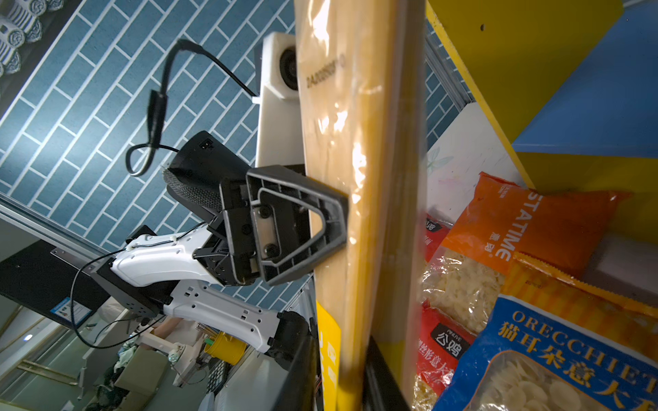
<question>The blue board at (599, 116): does the gripper go up or down in its camera picture to point straight at it?</question>
<answer>Go up.</answer>
<question>Work out how far left or right the blue board at (599, 116) is from the claw.</question>
<answer>It's 10.6 inches right.</answer>
<question>Is the gripper currently to the right of the red pack at (444, 341), so that it must move left?</question>
<answer>No.</answer>
